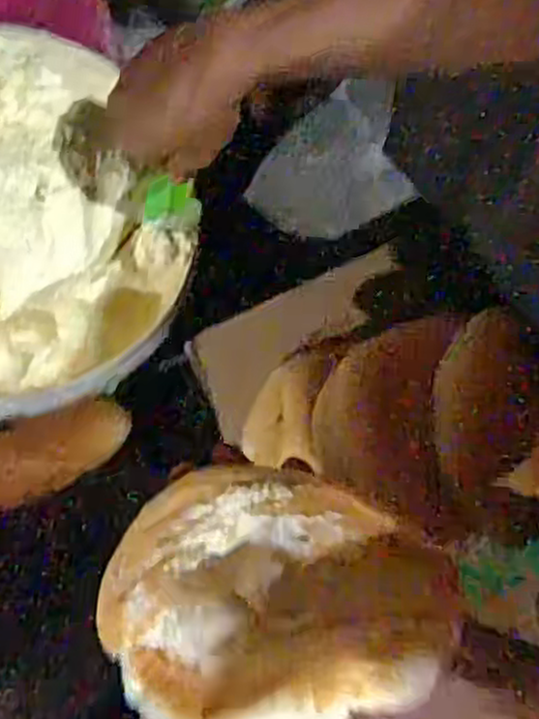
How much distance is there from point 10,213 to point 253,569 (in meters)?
0.323

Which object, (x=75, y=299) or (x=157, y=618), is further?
(x=75, y=299)

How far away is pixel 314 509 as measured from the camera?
1.210ft

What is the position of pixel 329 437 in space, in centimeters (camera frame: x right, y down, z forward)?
(3.7, 4.7, 48.8)

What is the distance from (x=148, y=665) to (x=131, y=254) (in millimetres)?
347

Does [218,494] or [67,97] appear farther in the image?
[67,97]

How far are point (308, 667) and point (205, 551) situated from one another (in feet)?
0.220

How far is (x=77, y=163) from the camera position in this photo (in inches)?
21.50

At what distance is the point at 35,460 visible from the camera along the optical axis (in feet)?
2.010

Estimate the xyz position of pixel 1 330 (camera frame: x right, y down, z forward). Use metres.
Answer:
(-0.213, -0.024, 0.596)

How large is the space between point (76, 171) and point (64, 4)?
0.243m

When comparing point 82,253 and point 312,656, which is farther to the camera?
point 82,253

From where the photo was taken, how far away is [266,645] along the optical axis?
1.192 ft

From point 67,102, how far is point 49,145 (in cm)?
3.8

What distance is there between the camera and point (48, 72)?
561 mm

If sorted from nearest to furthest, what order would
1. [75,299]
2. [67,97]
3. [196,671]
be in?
[196,671] < [67,97] < [75,299]

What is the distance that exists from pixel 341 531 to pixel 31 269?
330 millimetres

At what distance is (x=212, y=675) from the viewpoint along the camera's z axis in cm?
34.9

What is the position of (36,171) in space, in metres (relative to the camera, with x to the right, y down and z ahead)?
(-0.171, -0.137, 0.533)

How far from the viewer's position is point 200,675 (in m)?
0.348

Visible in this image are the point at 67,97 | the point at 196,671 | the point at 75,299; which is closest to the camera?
the point at 196,671

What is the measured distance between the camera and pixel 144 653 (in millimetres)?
353

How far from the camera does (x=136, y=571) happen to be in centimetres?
35.8
